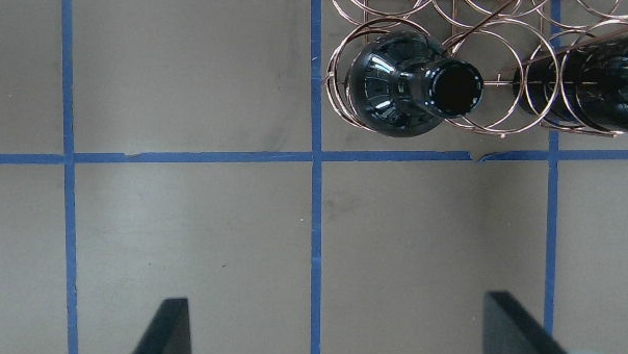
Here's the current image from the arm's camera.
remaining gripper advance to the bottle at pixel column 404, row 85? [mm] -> It's 123 mm.
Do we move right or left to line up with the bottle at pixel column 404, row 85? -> Looks like right.
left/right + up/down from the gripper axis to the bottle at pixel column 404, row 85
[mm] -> The gripper should go 49 mm to the right and 71 mm up.
